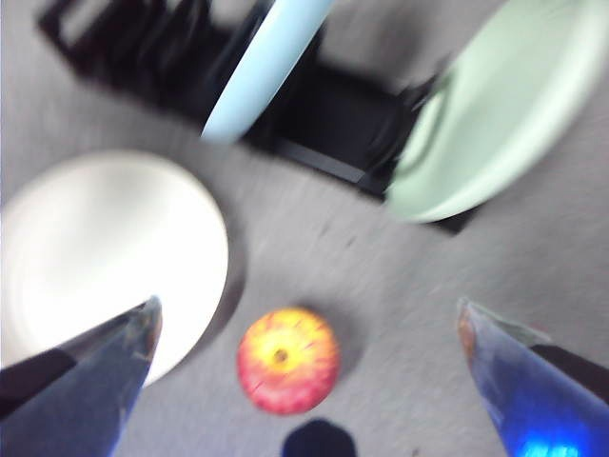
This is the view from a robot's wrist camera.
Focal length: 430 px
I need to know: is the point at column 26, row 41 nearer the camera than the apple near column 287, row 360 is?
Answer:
nope
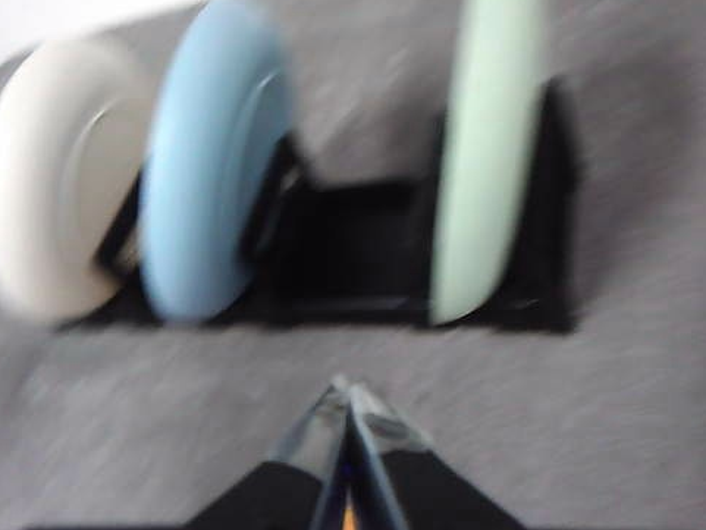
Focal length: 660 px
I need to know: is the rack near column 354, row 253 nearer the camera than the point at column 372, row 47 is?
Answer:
yep
